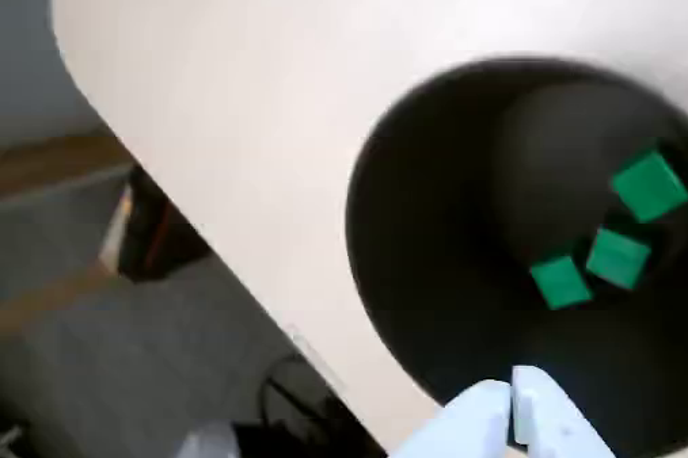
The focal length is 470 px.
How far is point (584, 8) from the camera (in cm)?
19.8
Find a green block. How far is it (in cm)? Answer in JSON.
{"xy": [649, 187], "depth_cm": 18.6}
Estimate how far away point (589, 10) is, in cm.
19.7
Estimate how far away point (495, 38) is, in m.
0.22
